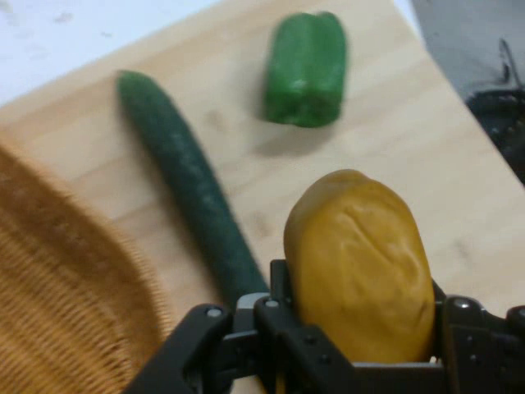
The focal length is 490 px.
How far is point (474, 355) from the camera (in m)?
0.11
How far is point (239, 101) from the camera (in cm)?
43.2
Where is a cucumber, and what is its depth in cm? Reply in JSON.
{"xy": [193, 197], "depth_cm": 38.2}
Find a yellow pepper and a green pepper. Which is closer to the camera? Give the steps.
Yellow pepper: pixel (361, 267), depth ≈ 14.0 cm
Green pepper: pixel (305, 67), depth ≈ 37.5 cm
Compare the depths: 14.0 < 37.5
Closer to the camera: yellow pepper
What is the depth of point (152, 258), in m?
0.39
